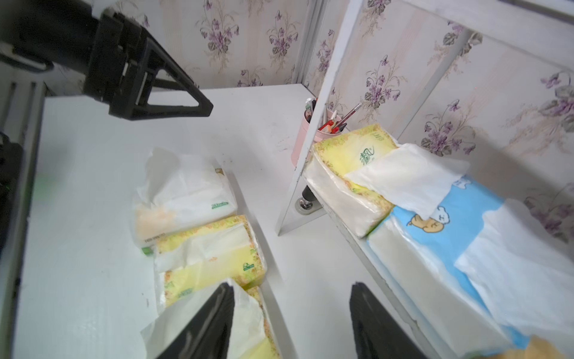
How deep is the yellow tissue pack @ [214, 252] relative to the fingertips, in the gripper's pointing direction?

13.8 cm

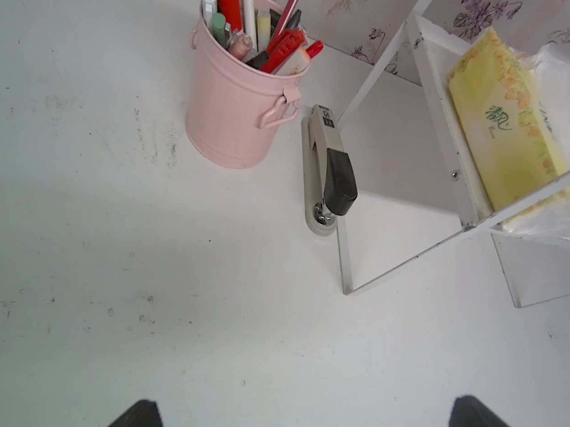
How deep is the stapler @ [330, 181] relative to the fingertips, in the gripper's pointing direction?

23.5 cm

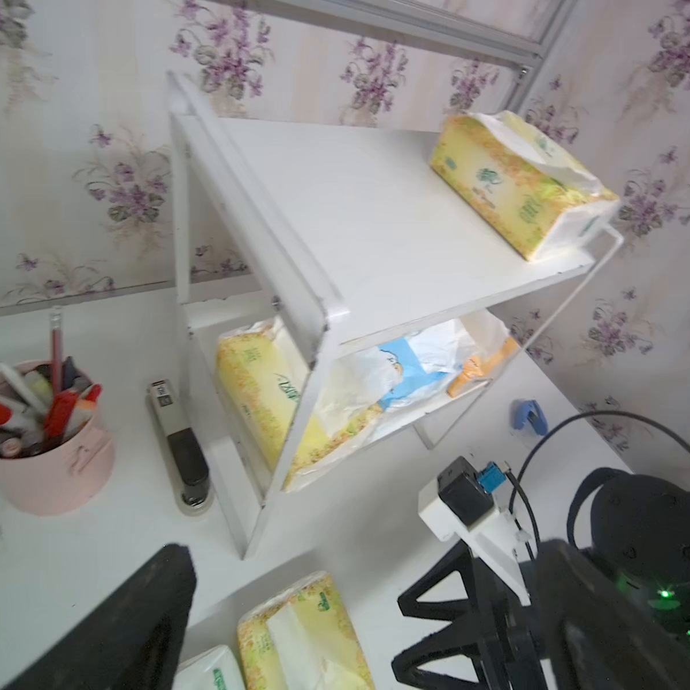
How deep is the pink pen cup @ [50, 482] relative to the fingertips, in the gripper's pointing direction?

18.6 cm

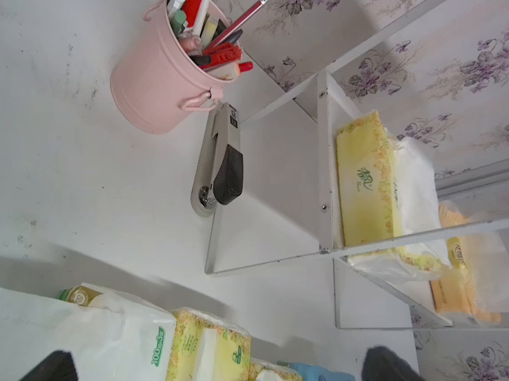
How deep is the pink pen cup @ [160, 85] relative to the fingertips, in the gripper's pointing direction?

24.2 cm

